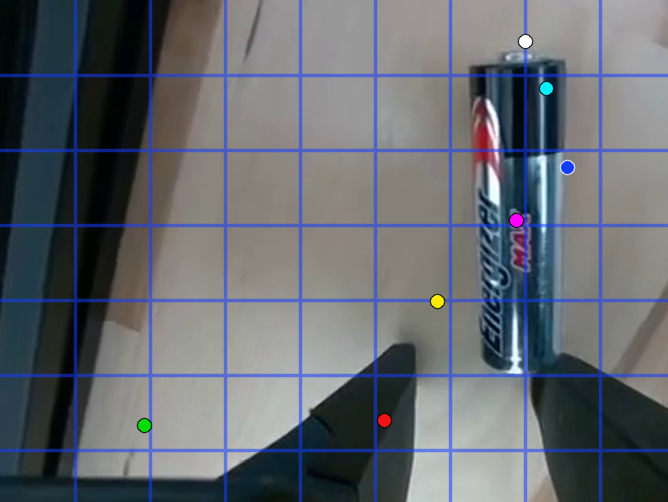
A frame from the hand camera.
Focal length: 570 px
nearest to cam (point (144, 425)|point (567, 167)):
point (567, 167)
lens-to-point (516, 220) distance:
0.08m
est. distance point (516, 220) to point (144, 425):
0.08m
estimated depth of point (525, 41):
0.08m
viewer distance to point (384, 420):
0.07m
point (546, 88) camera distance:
0.08m
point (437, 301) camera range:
0.10m
